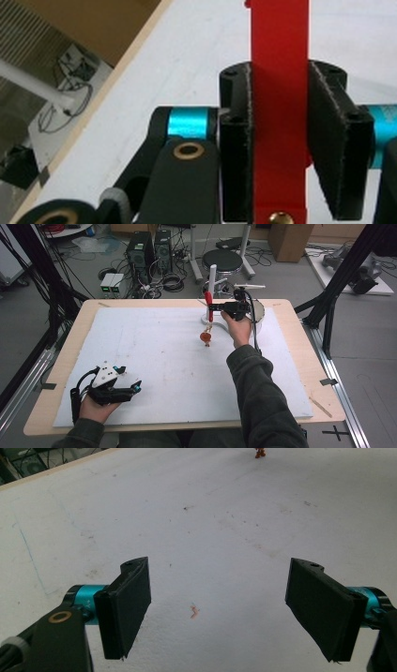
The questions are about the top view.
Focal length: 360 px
From where the picture was taken, the red strap at pixel x=281, y=47 is about ten centimetres away.
Point x=358, y=44 sits twenty-eight centimetres from the camera.
The direct distance between point x=25, y=50 and the red strap at pixel x=281, y=47 works out to two hundred sixty-three centimetres.
